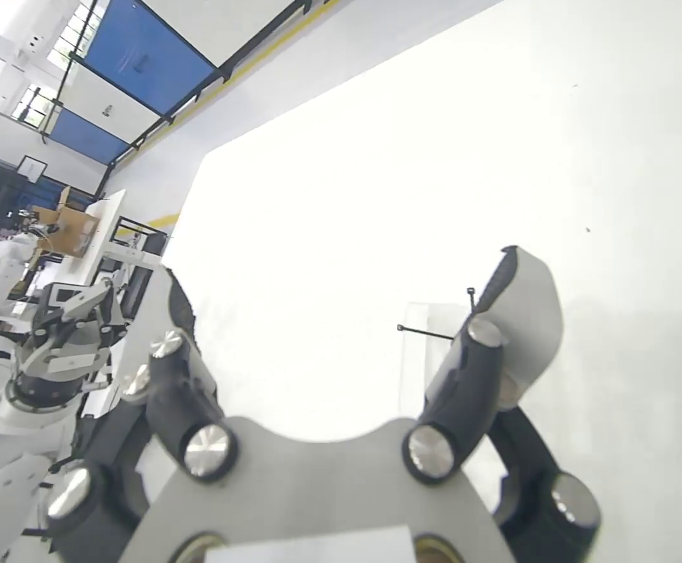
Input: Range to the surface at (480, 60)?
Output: The camera is 30.3 cm from the surface at (480, 60).
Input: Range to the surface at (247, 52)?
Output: The camera is 249.9 cm from the surface at (247, 52).
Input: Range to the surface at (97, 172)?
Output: The camera is 447.9 cm from the surface at (97, 172).
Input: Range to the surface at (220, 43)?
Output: The camera is 242.0 cm from the surface at (220, 43).
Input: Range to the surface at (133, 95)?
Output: The camera is 320.6 cm from the surface at (133, 95).
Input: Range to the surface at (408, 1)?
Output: The camera is 140.3 cm from the surface at (408, 1).
